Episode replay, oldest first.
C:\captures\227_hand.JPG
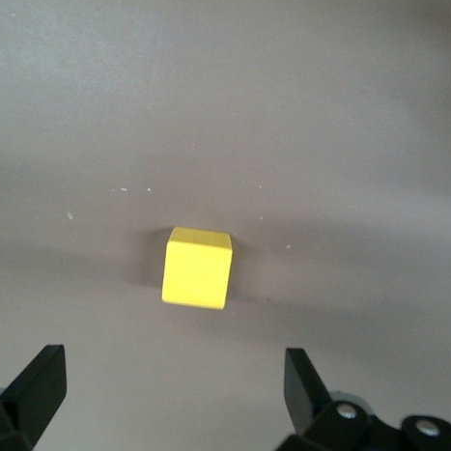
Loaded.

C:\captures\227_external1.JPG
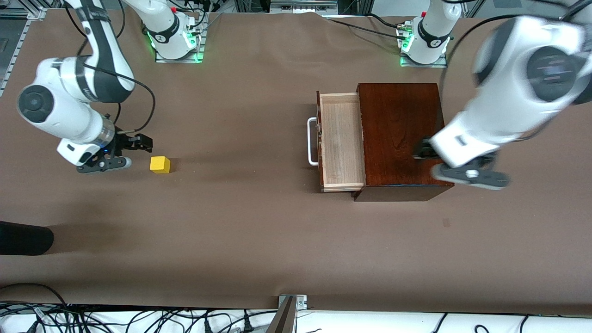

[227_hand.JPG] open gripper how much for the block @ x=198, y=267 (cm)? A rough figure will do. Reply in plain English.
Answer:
About 5 centimetres, judging by the image.
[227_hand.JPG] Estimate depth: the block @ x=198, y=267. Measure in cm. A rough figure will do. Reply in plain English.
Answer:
About 29 centimetres.
